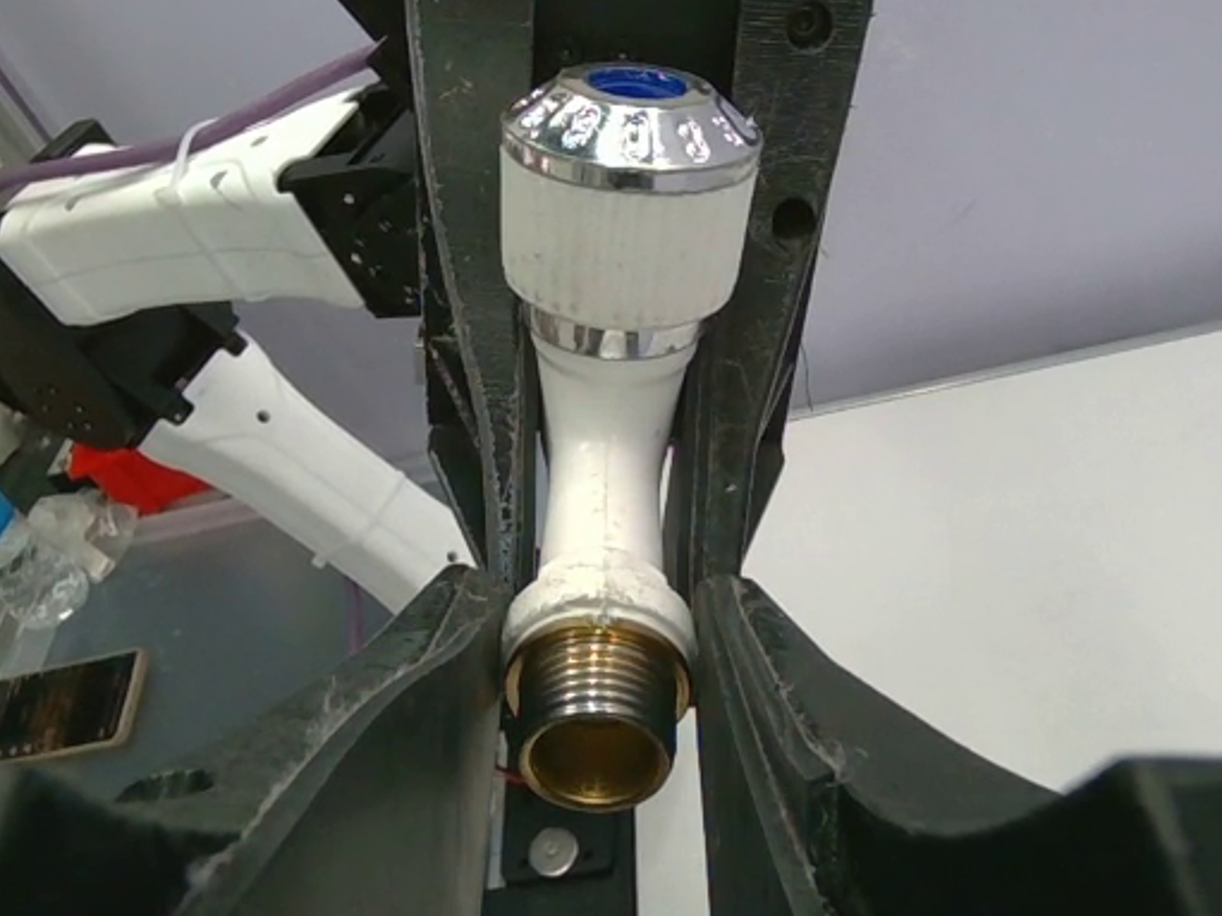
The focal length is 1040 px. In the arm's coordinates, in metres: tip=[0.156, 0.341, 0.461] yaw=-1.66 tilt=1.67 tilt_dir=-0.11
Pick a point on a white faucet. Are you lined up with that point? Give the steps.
White faucet: pixel (611, 426)
Going straight down, the gripper lands at: (601, 583)
Error right in the picture ≈ 0.002 m
Error up in the picture ≈ 0.029 m
Picture right, in the arm's axes = (cos(yaw), sin(yaw)) = (cos(-1.66), sin(-1.66)) = (-0.089, -0.996)
Picture up, in the arm's axes = (-sin(yaw), cos(yaw)) = (0.996, -0.089)
Move = error right × picture right + error up × picture up = 0.002 × (-0.089, -0.996) + 0.029 × (0.996, -0.089) = (0.029, -0.005) m
Goal = tip + move = (0.156, 0.341) + (0.029, -0.005) = (0.185, 0.336) m
Distance to move = √(0.029² + (-0.005)²) = 0.029 m
Lined up (within 0.02 m)? 0.029 ≥ 0.02, so no
